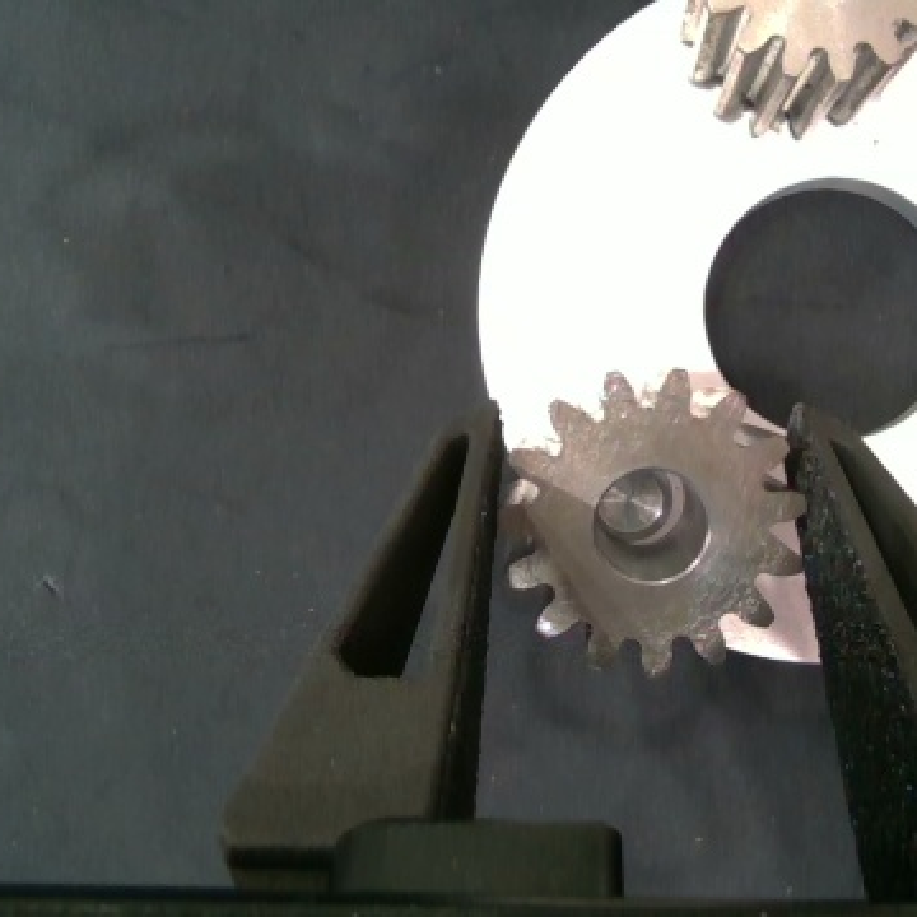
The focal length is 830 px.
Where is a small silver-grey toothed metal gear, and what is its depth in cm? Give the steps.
Position in the image: (655, 505)
Edges: (651, 399), (660, 671)
Apparent size = √((660 − 651)² + (671 − 399)²) = 272 px
True size ≈ 3.7 cm
Depth = focal length × true size / apparent size = 830 × 3.7 / 272 = 11.3 cm
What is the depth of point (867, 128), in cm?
15.3
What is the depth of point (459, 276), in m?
0.164
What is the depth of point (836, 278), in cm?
16.2
